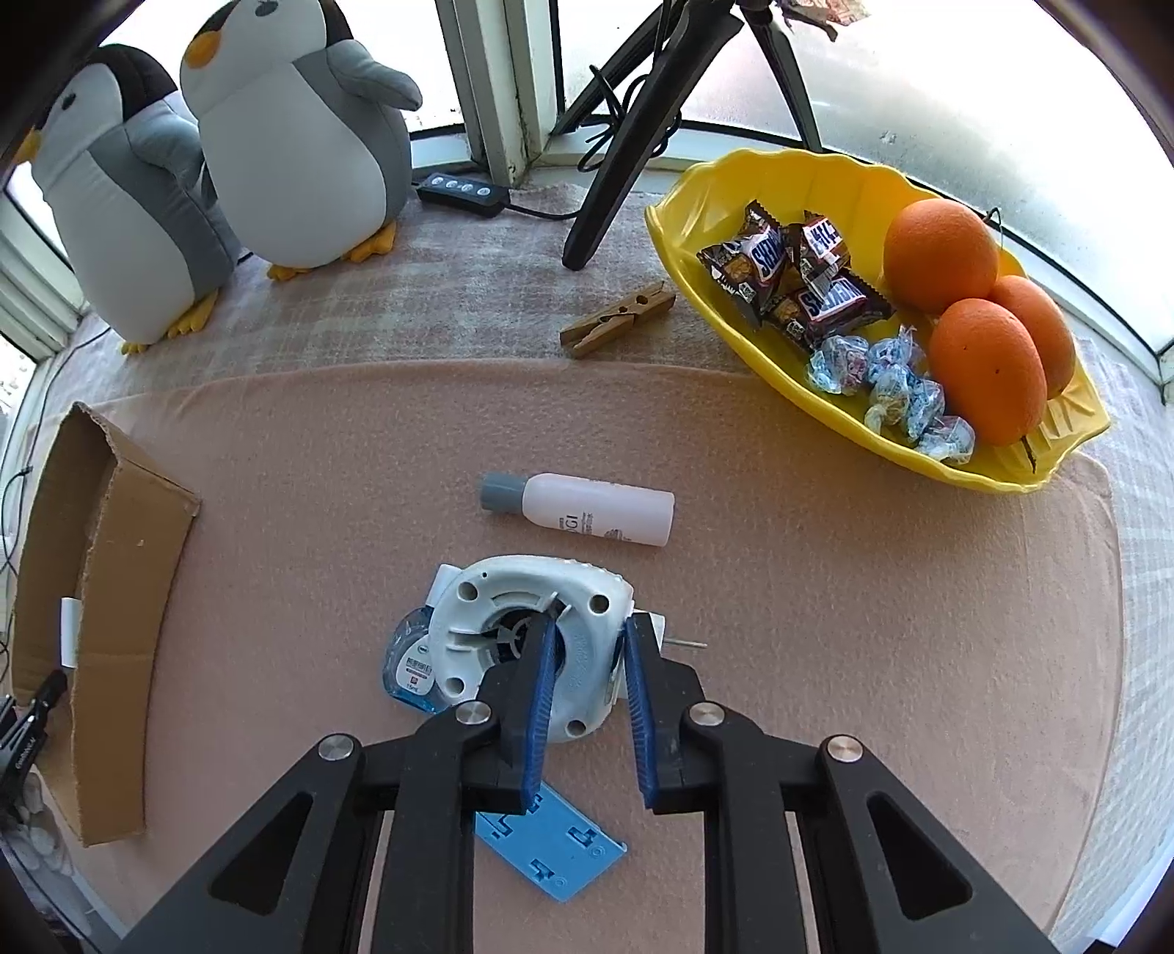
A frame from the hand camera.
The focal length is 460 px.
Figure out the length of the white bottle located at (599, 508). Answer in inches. ~2.9 in
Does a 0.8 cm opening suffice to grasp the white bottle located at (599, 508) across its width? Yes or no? no
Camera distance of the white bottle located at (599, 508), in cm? ~16.2 cm
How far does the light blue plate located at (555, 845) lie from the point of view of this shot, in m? ~0.138 m
